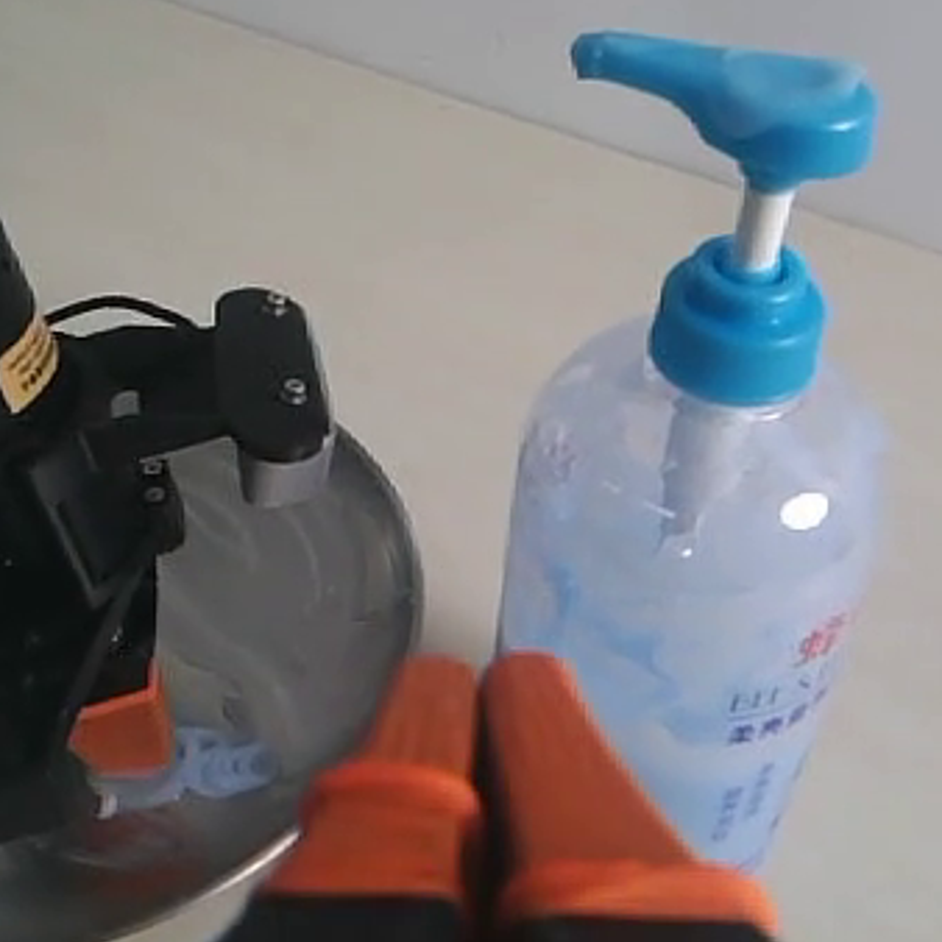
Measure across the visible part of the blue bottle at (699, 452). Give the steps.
Actual span ≈ 8.1 cm
Opposite edges: (526, 430), (880, 477)
Apparent span = √((880 - 526)² + (477 - 430)²) = 357 px
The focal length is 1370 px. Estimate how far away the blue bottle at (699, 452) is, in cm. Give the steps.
Distance from the camera = focal length × actual span / apparent span = 1370 × 8.1 / 357 = 31.1 cm
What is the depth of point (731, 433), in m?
0.295
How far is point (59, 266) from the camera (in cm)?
63.5
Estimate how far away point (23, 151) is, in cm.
70.5
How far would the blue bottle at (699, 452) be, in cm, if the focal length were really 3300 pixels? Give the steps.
Distance from the camera = focal length × actual span / apparent span = 3300 × 8.1 / 357 = 74.9 cm
